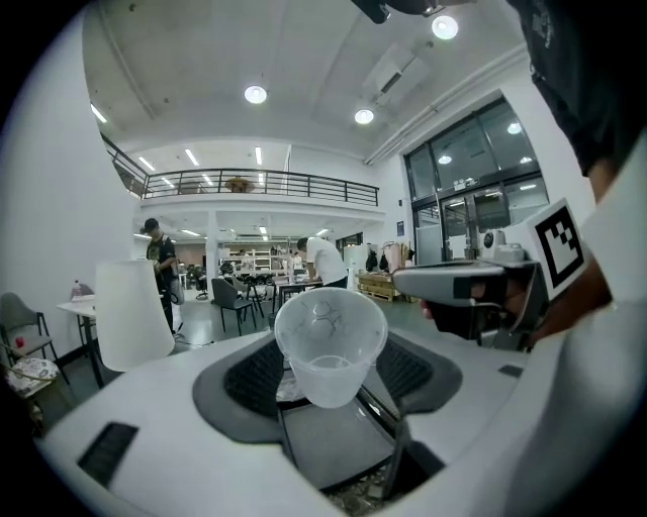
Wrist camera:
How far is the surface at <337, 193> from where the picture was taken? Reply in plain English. The depth is 4.68 metres.
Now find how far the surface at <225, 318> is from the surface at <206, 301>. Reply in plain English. Straight line: 1.72 metres.
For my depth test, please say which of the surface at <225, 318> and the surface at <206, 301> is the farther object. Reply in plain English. The surface at <206, 301> is more distant.
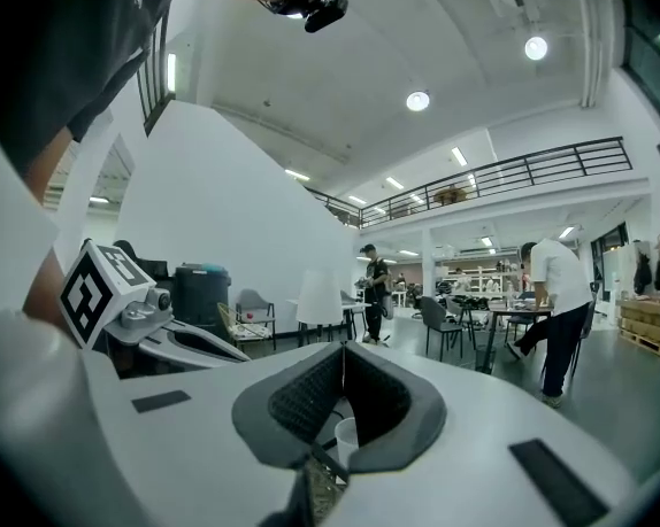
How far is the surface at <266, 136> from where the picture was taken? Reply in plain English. The depth is 5.03 metres.
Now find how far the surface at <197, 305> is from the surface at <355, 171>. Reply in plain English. Straight line: 6.40 metres.
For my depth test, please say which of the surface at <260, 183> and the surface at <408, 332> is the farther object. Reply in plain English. The surface at <408, 332> is more distant.
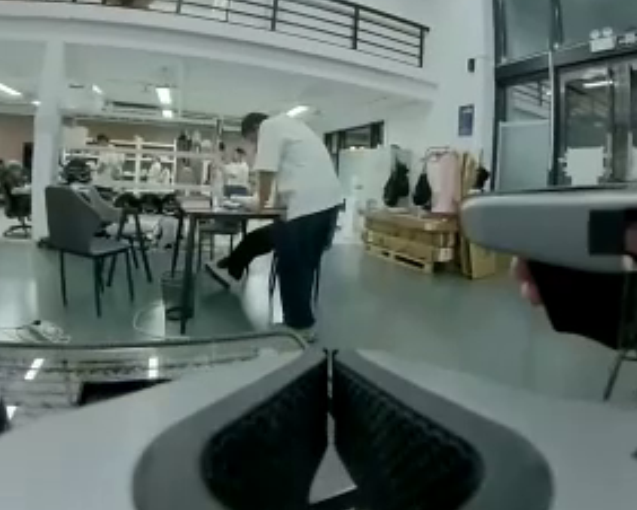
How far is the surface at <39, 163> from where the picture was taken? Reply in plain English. The depth is 2.98 metres.
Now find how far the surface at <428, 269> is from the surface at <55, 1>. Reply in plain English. Straight line: 5.12 metres.
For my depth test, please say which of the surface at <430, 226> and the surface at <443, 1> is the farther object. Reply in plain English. The surface at <443, 1> is more distant.
